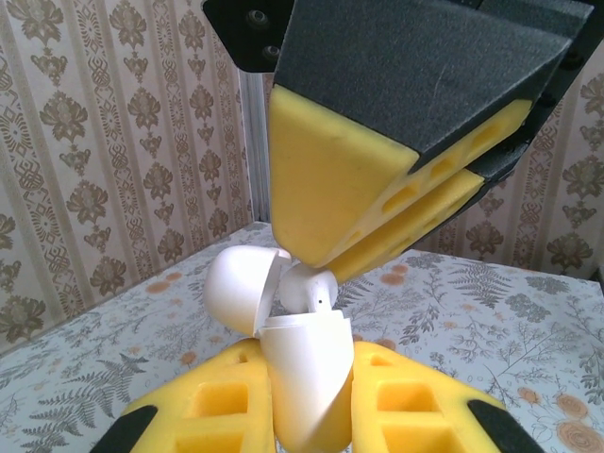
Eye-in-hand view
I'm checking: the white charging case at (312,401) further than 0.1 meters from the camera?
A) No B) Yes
A
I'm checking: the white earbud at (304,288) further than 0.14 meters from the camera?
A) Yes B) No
B
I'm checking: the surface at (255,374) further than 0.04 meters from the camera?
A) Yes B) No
A
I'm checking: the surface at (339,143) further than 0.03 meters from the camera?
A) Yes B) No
A
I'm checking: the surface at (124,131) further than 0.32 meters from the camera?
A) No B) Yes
B
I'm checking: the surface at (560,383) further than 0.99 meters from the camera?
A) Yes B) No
B
